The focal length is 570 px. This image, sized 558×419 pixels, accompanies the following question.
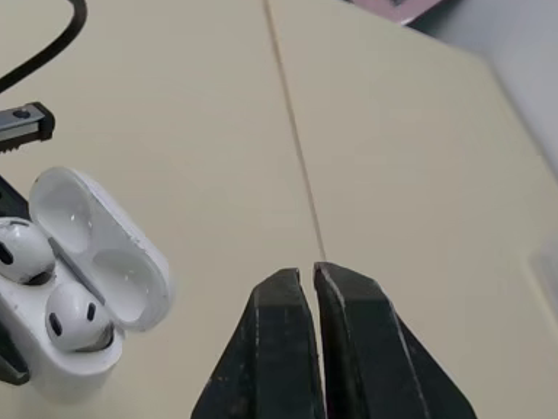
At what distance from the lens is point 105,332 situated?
0.485 feet

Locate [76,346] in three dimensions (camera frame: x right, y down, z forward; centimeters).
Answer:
(-5.2, 3.5, 14.2)

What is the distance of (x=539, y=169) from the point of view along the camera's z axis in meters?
0.717

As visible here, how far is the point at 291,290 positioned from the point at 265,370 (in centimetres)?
1.8

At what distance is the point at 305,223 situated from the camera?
444mm

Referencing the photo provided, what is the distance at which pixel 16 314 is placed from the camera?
142mm

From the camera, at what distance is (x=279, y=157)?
48.2cm

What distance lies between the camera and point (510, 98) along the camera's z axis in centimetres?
82.5

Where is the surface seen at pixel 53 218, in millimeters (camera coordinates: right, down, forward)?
(-64, 3, 159)

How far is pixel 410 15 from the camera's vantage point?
972 mm

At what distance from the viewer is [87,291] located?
0.150m

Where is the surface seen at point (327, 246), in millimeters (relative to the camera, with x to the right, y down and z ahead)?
(37, 29, 437)

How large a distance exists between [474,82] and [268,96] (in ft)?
1.280

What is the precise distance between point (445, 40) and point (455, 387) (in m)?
0.988

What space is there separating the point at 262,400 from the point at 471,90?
0.779m

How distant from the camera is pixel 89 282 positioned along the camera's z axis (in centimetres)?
15.3
